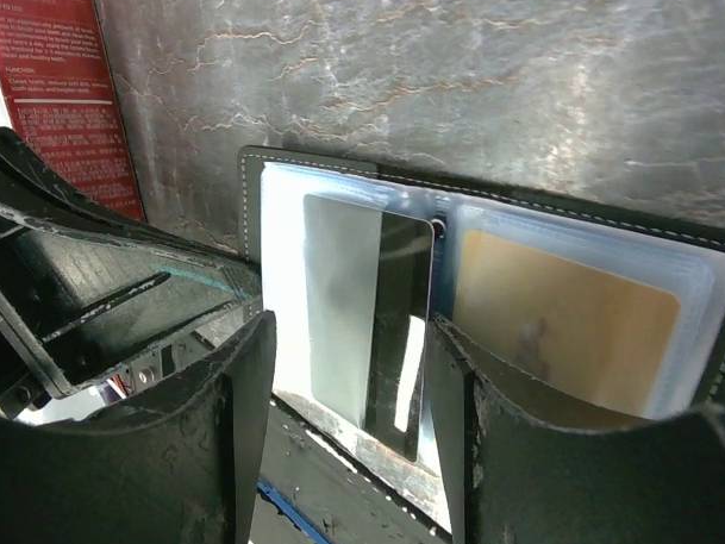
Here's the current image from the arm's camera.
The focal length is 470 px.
- closer one (the orange-gold credit card at x=560, y=325, the pale grey-blue credit card at x=363, y=319): the orange-gold credit card
- sensor-to-red printed label at x=61, y=88 distance: 0.230 m
- distance camera to the point at x=677, y=29: 0.096 m
- camera-to-point at x=688, y=168 distance: 0.101 m
- range the red printed label at x=61, y=88 to the orange-gold credit card at x=560, y=325: 0.254 m
- dist the point at x=620, y=230 to the pale grey-blue credit card at x=363, y=319: 0.082 m
